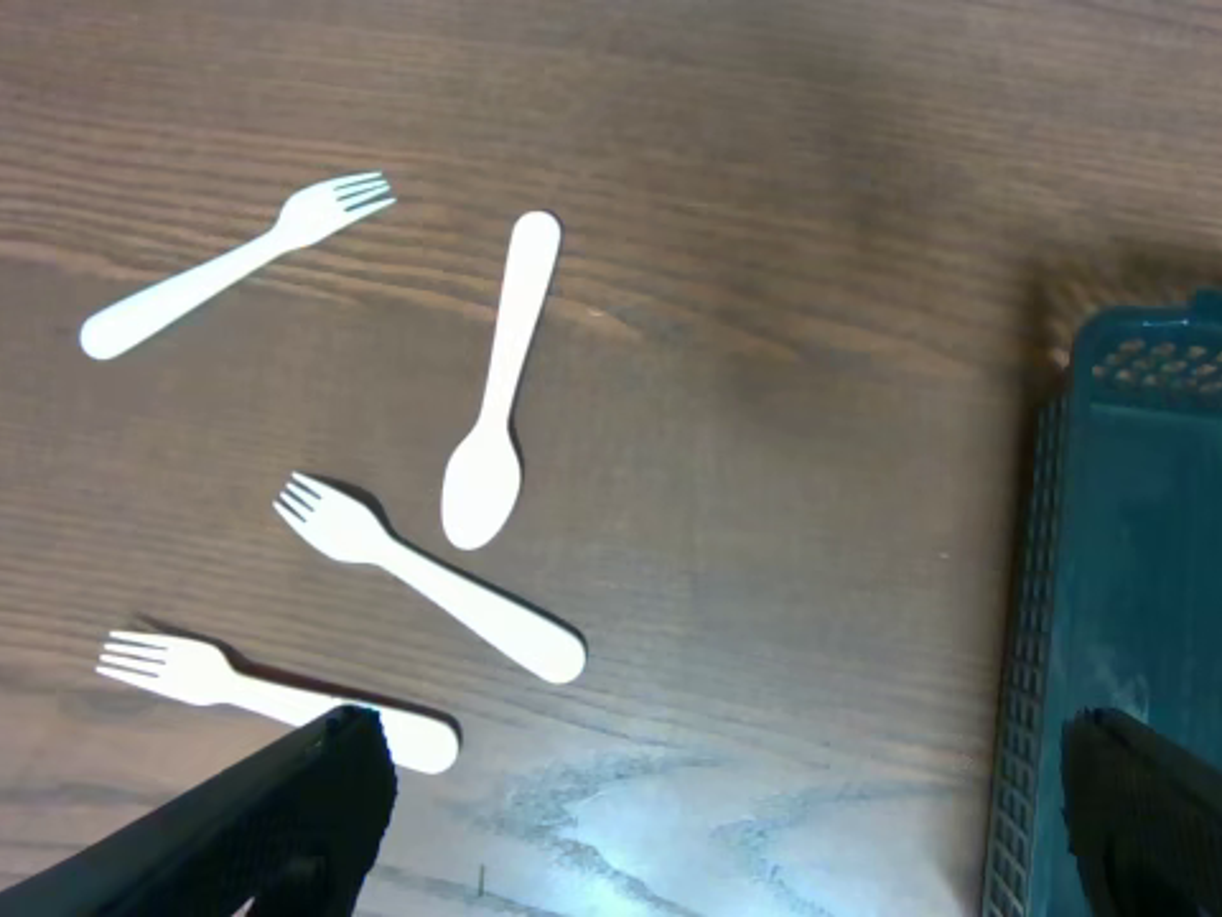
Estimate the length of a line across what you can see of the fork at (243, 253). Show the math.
Real size: about 16.3 cm
Edge pixels: (83, 343), (383, 175)
Size in the image = sqrt((383 - 83)^2 + (343 - 175)^2) = 344 px
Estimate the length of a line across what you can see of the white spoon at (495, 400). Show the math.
Real size: about 15.9 cm
Edge pixels: (471, 547), (527, 216)
Size in the image = sqrt((527 - 471)^2 + (547 - 216)^2) = 336 px
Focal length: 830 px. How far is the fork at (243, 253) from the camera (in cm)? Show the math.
Distance = focal length * real size / size in the image = 830 * 16.3 / 344 = 39.3 cm
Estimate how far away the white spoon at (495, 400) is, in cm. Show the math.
Distance = focal length * real size / size in the image = 830 * 15.9 / 336 = 39.3 cm
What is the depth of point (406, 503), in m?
0.378
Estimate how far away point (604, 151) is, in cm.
40.2
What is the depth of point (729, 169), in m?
0.400
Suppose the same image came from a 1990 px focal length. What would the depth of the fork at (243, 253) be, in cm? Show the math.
Distance = focal length * real size / size in the image = 1990 * 16.3 / 344 = 94.3 cm
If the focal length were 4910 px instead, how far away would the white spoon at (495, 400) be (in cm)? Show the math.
Distance = focal length * real size / size in the image = 4910 * 15.9 / 336 = 232.3 cm
